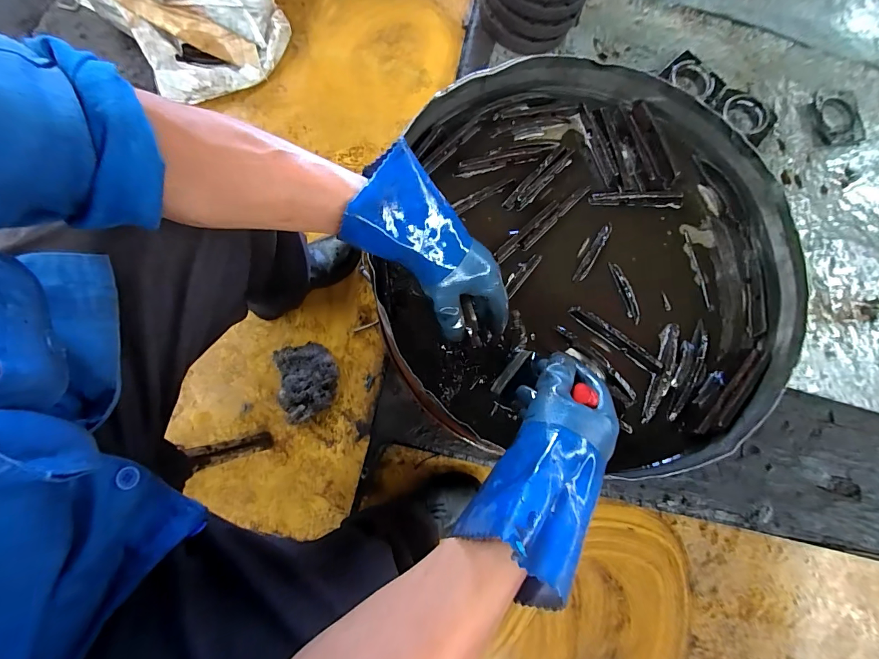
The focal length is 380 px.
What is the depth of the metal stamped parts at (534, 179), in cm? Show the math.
Opposite edges: (508, 210), (570, 148)
Actual size ≈ 13.2 cm
Size in pixels = √((570 - 508)² + (210 - 148)²) = 88 px
Depth = focal length · actual size / size in pixels = 380 · 13.2 / 88 = 57.0 cm
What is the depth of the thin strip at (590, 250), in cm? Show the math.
Opposite edges: (608, 223), (574, 282)
Actual size ≈ 9.9 cm
Size in pixels = √((608 - 574)² + (282 - 223)²) = 68 px
Depth = focal length · actual size / size in pixels = 380 · 9.9 / 68 = 55.3 cm
